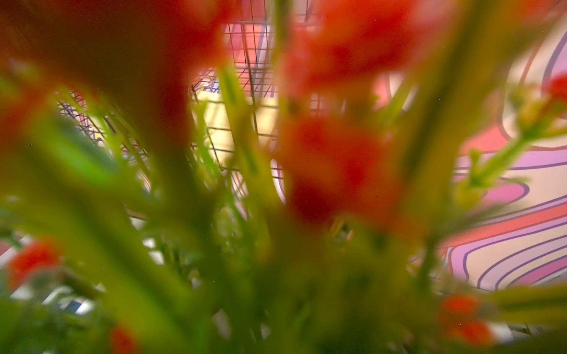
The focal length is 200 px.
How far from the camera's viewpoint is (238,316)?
0.085 metres

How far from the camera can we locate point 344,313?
9.2cm

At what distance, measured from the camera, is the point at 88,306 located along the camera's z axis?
9.5cm

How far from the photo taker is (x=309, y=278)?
0.096m

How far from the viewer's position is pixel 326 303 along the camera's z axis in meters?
0.093

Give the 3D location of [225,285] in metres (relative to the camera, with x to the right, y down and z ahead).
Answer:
(-0.022, 0.046, 0.090)

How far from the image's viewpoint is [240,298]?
8.9 cm

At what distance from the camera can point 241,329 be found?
3.25 inches

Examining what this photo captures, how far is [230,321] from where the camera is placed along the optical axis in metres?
0.083

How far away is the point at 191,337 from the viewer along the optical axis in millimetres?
80
